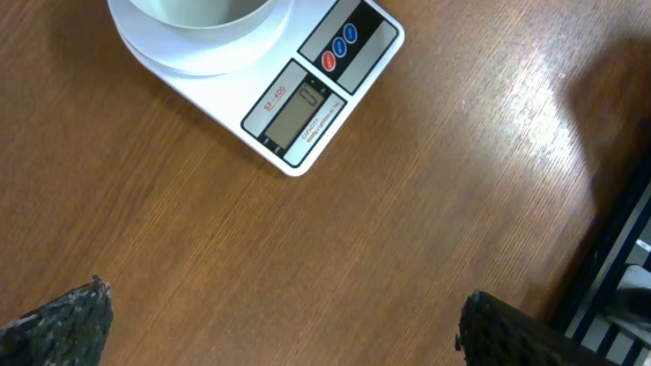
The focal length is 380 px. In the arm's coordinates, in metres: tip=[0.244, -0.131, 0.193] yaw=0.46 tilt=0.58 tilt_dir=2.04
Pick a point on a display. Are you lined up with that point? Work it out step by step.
Display: pixel (308, 99)
Going straight down, the gripper lands at: (293, 250)
Gap right in the image ~ 0.011 m
Gap up in the image ~ 0.117 m
Image right, in the arm's axes = (cos(yaw), sin(yaw)) = (cos(0.46), sin(0.46)) = (0.896, 0.444)
Image up, in the arm's axes = (-sin(yaw), cos(yaw)) = (-0.444, 0.896)
Move = gap right * image right + gap up * image up = 0.011 * (0.896, 0.444) + 0.117 * (-0.444, 0.896) = (-0.042, 0.110) m
Goal = tip + move = (0.244, -0.131) + (-0.042, 0.110) = (0.202, -0.021) m
Length of the move = sqrt((-0.042)**2 + 0.110**2) = 0.118 m
Lined up (within 0.02 m)? 0.118 >= 0.02, so no
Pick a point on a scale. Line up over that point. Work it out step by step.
Scale: pixel (280, 82)
Going straight down, the gripper lands at: (293, 250)
Gap right in the image ~ -0.010 m
Gap up in the image ~ 0.129 m
Image right, in the arm's axes = (cos(yaw), sin(yaw)) = (cos(0.46), sin(0.46)) = (0.896, 0.444)
Image up, in the arm's axes = (-sin(yaw), cos(yaw)) = (-0.444, 0.896)
Move = gap right * image right + gap up * image up = -0.010 * (0.896, 0.444) + 0.129 * (-0.444, 0.896) = (-0.066, 0.111) m
Goal = tip + move = (0.244, -0.131) + (-0.066, 0.111) = (0.178, -0.020) m
Length of the move = sqrt((-0.066)**2 + 0.111**2) = 0.129 m
Lined up already (within 0.02 m)? 0.129 >= 0.02, so no
